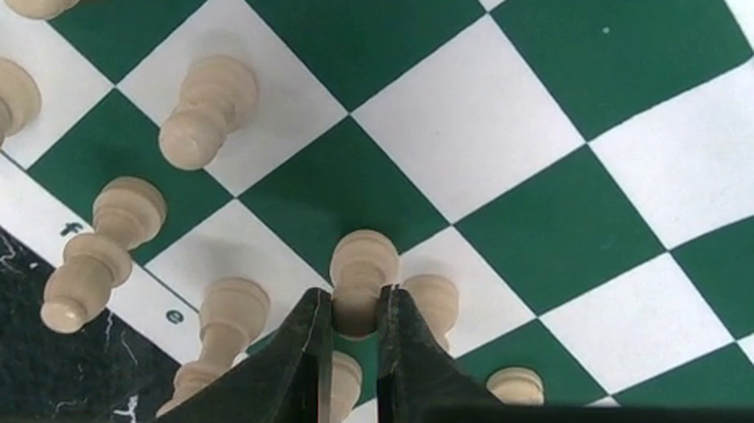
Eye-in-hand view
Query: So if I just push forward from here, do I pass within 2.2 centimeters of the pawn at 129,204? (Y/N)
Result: N
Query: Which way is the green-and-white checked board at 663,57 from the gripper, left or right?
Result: right
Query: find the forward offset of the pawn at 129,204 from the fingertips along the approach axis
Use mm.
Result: 27 millimeters
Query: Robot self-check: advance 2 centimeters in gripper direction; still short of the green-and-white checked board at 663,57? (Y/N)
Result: Y
